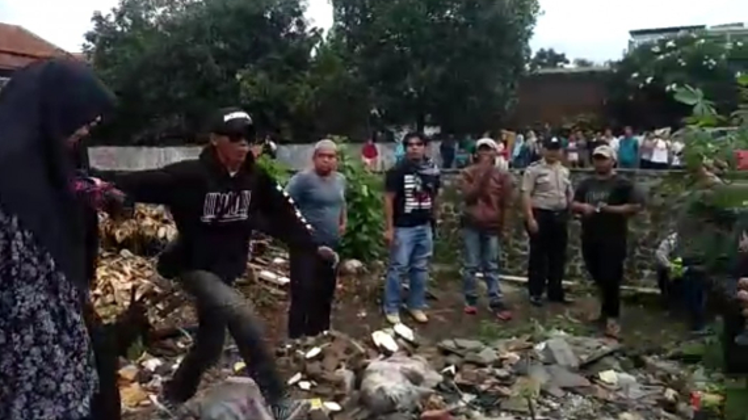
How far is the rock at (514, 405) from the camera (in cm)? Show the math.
Endpoints: (499, 404), (528, 407)
Physical span ≈ 16.2 cm
Span in the image = √((528 - 499)² + (407 - 404)²) = 29 px
Focal length ≈ 910 px
Depth = focal length × physical span / span in the image = 910 × 16.2 / 29 = 508.3 cm
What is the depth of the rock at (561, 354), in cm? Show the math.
Endpoints: (544, 355), (576, 355)
Physical span ≈ 20.8 cm
Span in the image = 576 - 544 = 32 px
Depth = focal length × physical span / span in the image = 910 × 20.8 / 32 = 591.5 cm
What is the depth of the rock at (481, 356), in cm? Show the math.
Endpoints: (466, 361), (497, 351)
Physical span ≈ 21.1 cm
Span in the image = √((497 - 466)² + (361 - 351)²) = 33 px
Depth = focal length × physical span / span in the image = 910 × 21.1 / 33 = 581.8 cm
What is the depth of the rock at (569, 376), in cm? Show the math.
Endpoints: (544, 366), (590, 384)
Physical span ≈ 30.1 cm
Span in the image = √((590 - 544)² + (384 - 366)²) = 49 px
Depth = focal length × physical span / span in the image = 910 × 30.1 / 49 = 559.0 cm
